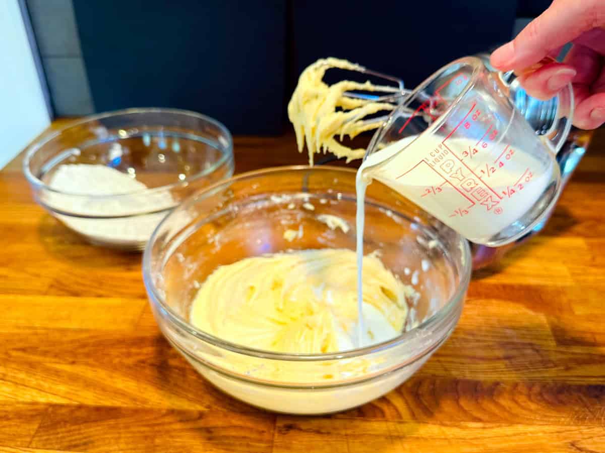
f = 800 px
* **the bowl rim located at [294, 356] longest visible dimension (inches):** 7.5
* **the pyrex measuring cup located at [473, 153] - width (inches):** 4.2
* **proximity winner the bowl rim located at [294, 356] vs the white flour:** bowl rim
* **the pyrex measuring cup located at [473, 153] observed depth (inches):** 17.7
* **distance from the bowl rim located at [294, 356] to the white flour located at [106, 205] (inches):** 9.7
